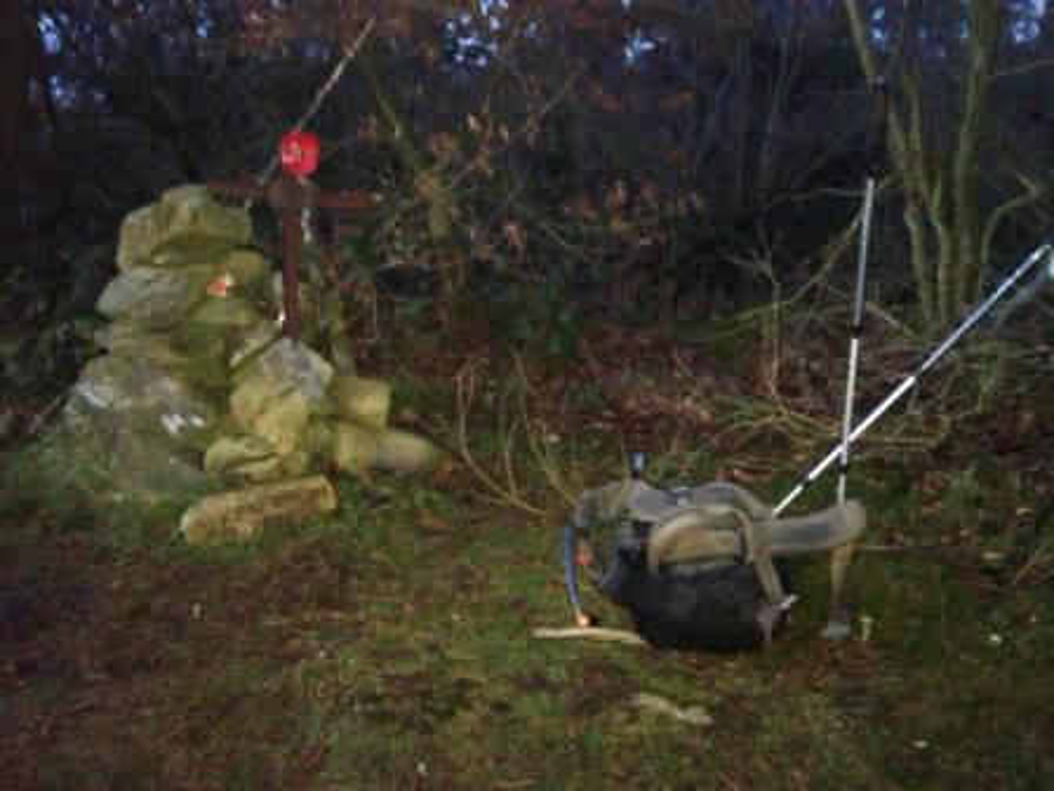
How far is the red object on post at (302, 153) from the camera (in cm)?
549.6
